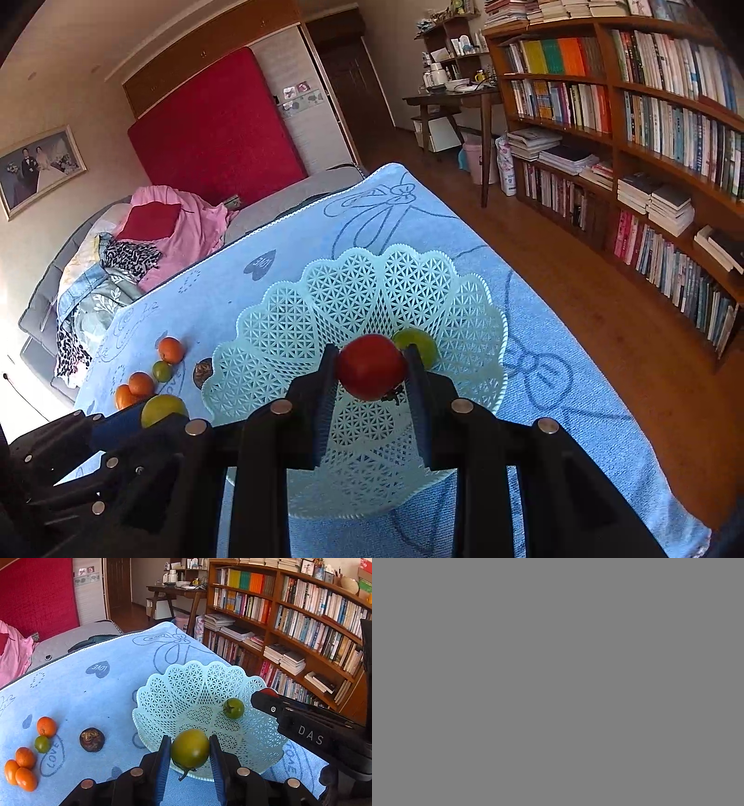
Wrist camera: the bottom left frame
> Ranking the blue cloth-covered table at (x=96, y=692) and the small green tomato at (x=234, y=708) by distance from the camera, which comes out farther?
The blue cloth-covered table is deeper.
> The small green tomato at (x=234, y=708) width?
Somewhere near 3.5 centimeters.
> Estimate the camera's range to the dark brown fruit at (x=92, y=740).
It's 21.0 centimeters away.
